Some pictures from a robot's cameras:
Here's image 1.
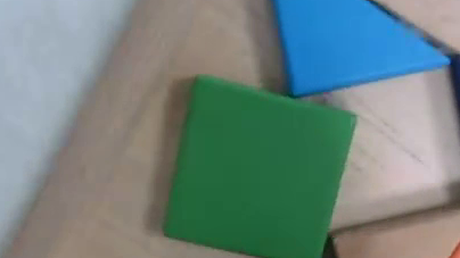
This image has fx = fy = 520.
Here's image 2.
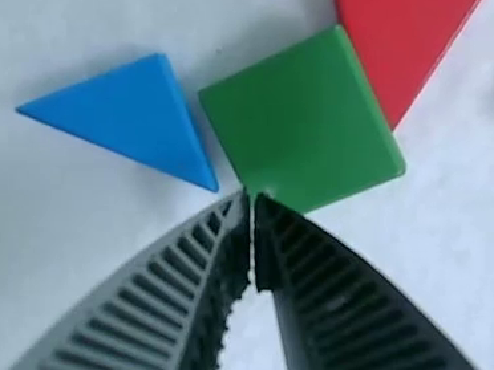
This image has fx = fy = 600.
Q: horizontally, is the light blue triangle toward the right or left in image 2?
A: left
